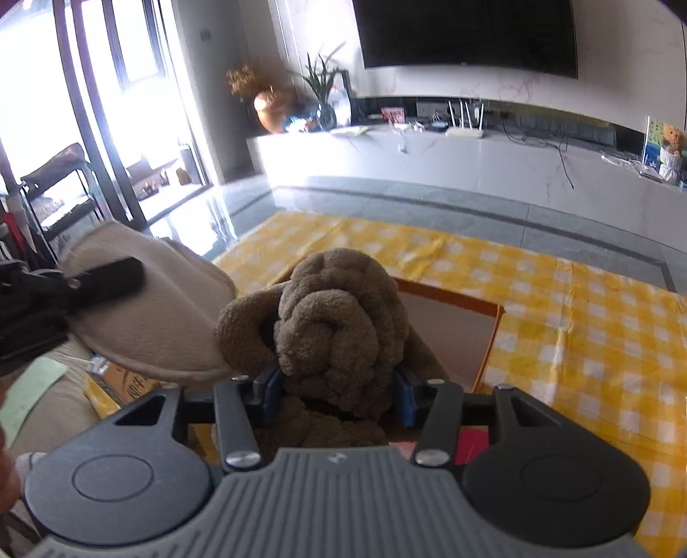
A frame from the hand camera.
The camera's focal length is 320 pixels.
Out of the surface at (230, 102) and the surface at (439, 215), the one further from the camera is the surface at (230, 102).
Looking through the camera, the surface at (515, 170) is about one hundred thirty centimetres away.
Seen from the camera, of the surface at (483, 335) and the surface at (379, 73) the further one is the surface at (379, 73).
The surface at (230, 102) lies at a distance from the surface at (439, 215) of about one hundred eighty-five centimetres.
